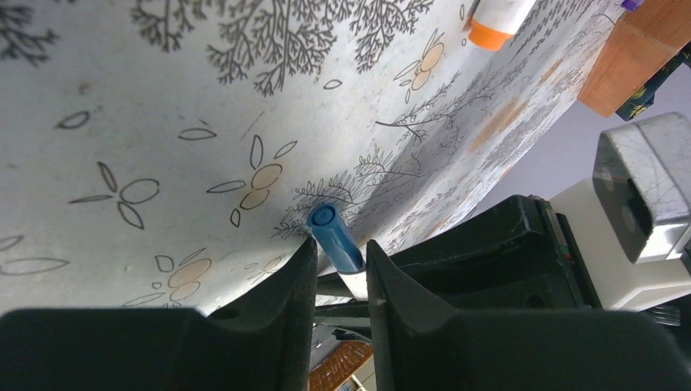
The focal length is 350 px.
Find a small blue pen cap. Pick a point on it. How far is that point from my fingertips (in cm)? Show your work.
Where the fingertips would meet: pixel (342, 243), depth ≈ 14.9 cm
Small blue pen cap: pixel (329, 231), depth ≈ 12.7 cm
Forward = object depth − fingertip depth = 12.7 − 14.9 = -2.2 cm
Right of the fingertips ≈ -0.4 cm
Down from the fingertips ≈ -0.7 cm
Straight-line distance = √(forward² + right² + down²) = √((-2.2)² + (-0.4)² + (-0.7)²) = 2.3 cm
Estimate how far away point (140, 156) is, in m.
0.06
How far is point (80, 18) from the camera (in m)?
0.04
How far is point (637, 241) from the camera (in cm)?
12.4
